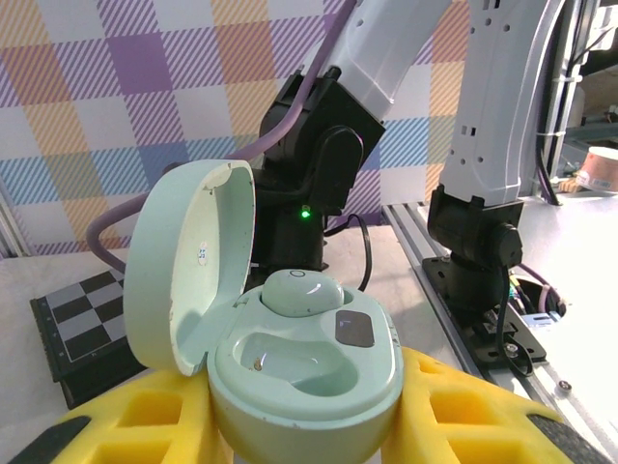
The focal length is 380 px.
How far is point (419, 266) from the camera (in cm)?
54.6
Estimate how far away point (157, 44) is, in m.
0.610
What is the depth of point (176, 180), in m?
0.069
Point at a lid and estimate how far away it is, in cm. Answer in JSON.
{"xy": [191, 242], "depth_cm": 8.3}
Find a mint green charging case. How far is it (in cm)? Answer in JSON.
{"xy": [301, 396], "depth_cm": 6.3}
